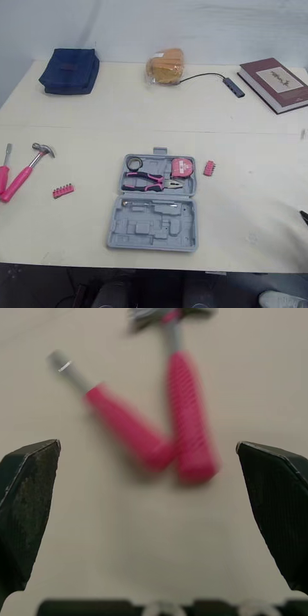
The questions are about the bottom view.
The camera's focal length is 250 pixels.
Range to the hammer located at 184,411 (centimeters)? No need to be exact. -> 18 cm
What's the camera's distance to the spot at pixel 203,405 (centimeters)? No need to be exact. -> 19 cm
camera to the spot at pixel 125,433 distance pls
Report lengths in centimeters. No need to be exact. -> 17 cm
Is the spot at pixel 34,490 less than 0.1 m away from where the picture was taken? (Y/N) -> Y
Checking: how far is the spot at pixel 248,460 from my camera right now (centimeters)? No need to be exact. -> 9 cm
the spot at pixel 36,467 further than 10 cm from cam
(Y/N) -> N
